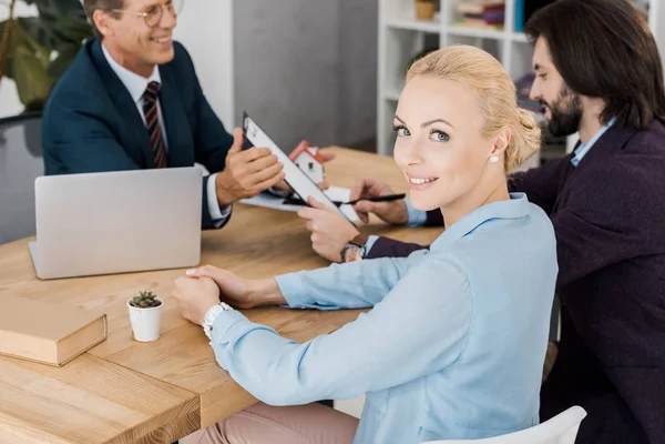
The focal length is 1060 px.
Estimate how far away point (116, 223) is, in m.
2.176
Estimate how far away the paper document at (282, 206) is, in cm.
279.1
